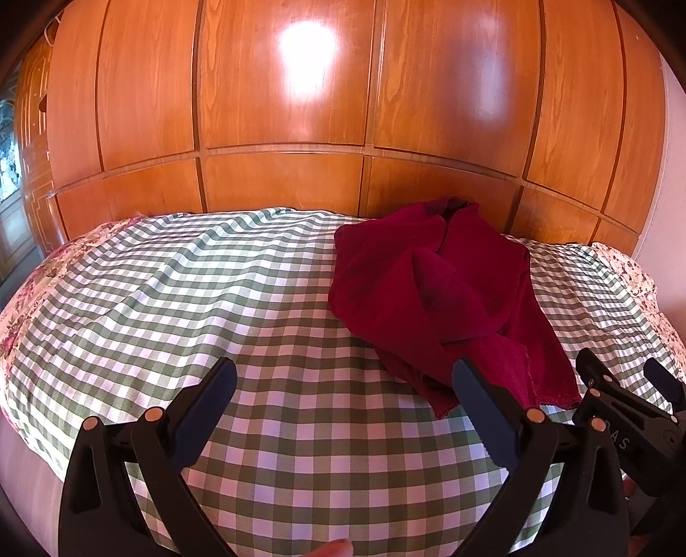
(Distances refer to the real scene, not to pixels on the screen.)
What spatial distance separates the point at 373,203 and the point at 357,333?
1.365 feet

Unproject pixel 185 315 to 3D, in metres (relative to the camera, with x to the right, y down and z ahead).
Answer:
(-0.200, 0.039, 0.288)

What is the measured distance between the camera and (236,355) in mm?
251

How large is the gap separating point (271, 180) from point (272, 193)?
0.03 meters

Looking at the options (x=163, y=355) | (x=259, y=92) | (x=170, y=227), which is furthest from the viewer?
(x=170, y=227)

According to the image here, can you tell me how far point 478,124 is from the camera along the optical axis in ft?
1.44

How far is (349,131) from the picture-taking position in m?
0.48

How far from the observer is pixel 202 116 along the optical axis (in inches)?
17.31

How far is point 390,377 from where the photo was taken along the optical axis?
241mm

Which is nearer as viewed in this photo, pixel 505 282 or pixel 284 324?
pixel 284 324

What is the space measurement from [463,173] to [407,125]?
170mm

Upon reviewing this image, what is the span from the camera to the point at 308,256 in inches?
15.74

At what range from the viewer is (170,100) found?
1.292 ft

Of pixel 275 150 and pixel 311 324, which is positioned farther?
pixel 275 150

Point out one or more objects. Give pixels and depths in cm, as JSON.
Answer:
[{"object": "green-checked bedcover", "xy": [192, 291], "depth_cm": 32.2}]

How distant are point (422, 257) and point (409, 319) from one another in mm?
86

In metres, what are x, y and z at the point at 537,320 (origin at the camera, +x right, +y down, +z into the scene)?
(0.283, 0.053, 0.301)

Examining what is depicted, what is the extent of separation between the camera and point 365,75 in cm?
40.1
